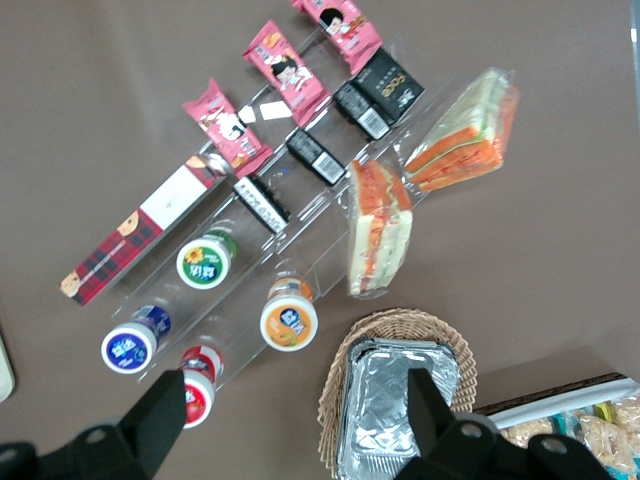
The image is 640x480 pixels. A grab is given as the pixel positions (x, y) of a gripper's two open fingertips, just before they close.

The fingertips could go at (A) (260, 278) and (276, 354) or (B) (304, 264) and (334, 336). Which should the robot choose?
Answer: A

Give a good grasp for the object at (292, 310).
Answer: [[252, 312], [325, 315]]

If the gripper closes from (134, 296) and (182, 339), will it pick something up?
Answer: No

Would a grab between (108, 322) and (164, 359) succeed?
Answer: Yes

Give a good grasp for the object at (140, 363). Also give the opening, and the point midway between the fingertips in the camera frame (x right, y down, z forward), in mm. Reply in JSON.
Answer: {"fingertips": [[112, 319], [161, 361]], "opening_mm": 76, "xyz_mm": [-223, 119, 455]}

